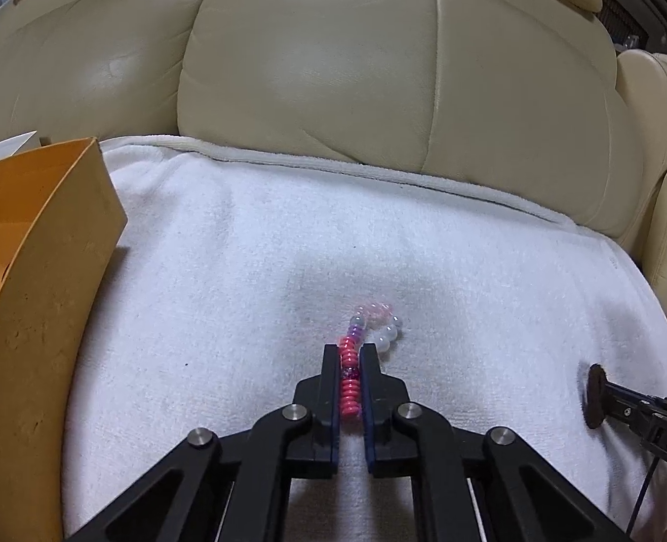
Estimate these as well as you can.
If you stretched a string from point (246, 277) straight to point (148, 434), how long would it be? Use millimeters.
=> The direct distance between point (246, 277) and point (148, 434) works out to 94mm.
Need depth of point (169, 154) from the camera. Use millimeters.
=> Point (169, 154) is at a depth of 234mm.
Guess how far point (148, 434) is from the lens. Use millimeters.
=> From the viewpoint of this photo, point (148, 434) is 95mm away.
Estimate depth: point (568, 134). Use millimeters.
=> Point (568, 134) is at a depth of 237mm.
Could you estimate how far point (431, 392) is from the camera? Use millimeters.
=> Relative to the camera, point (431, 392) sits at a depth of 127mm.
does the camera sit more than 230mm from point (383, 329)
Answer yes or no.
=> No.
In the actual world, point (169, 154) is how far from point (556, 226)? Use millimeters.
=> Point (169, 154) and point (556, 226) are 401mm apart.
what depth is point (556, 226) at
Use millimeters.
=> From where the picture was taken, point (556, 226) is about 266mm away.
